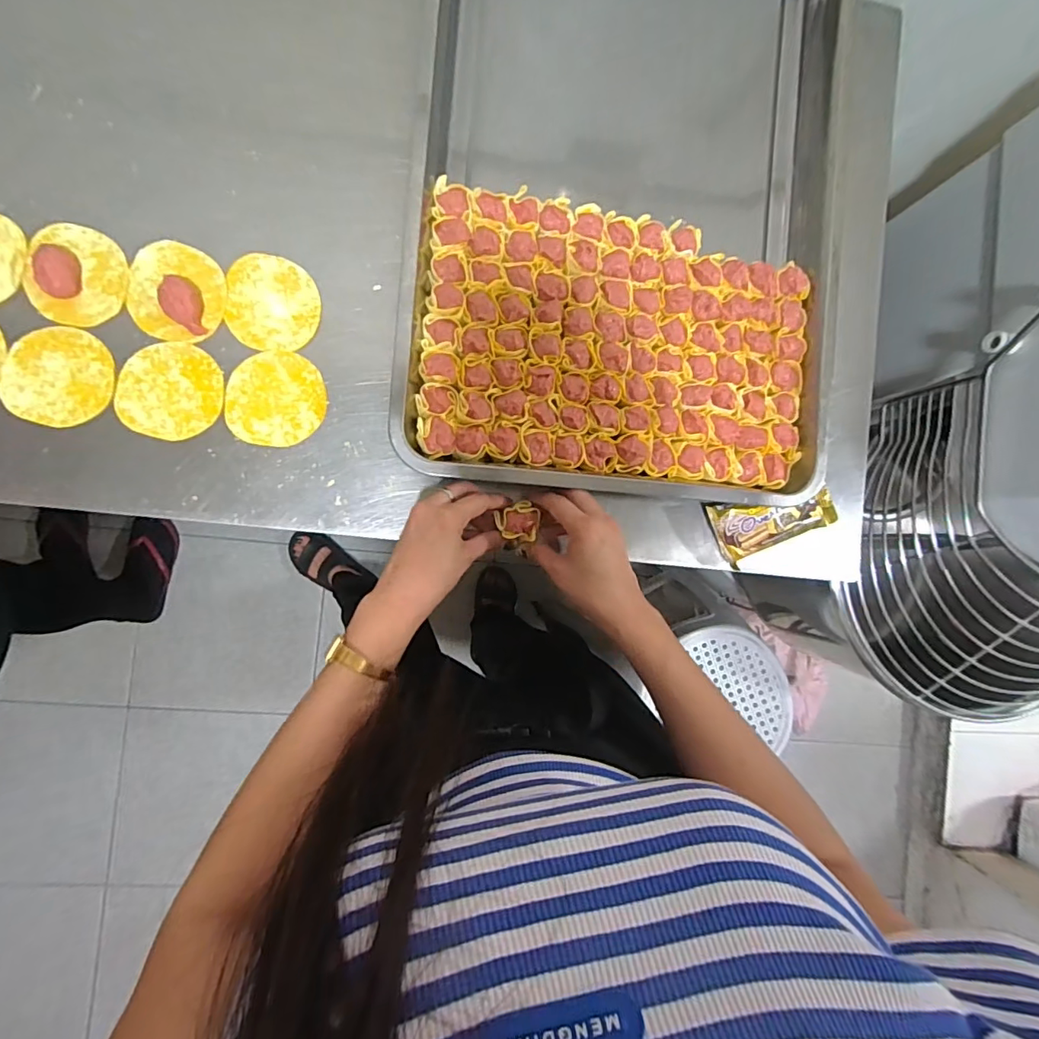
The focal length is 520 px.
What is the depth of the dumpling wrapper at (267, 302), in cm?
45.9
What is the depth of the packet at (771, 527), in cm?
49.6
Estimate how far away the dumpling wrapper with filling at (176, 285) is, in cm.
43.8
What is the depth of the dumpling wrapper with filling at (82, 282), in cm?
43.1
